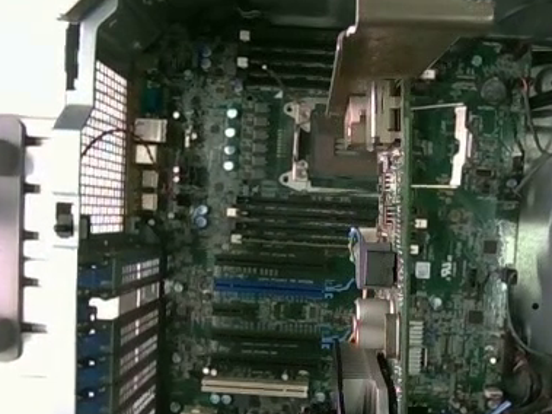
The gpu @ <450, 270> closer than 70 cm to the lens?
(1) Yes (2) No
1
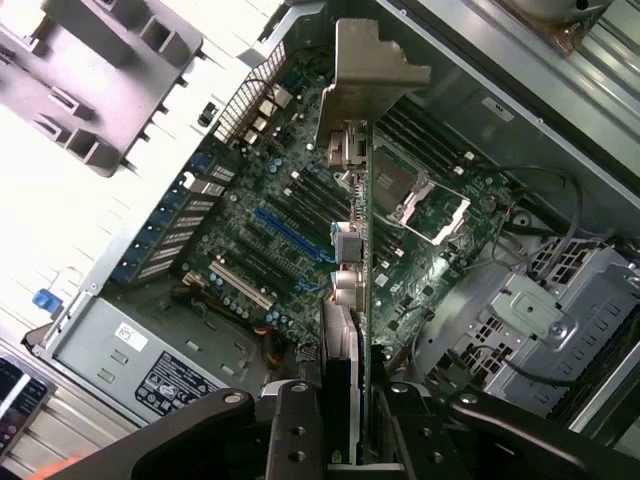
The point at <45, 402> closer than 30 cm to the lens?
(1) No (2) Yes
1
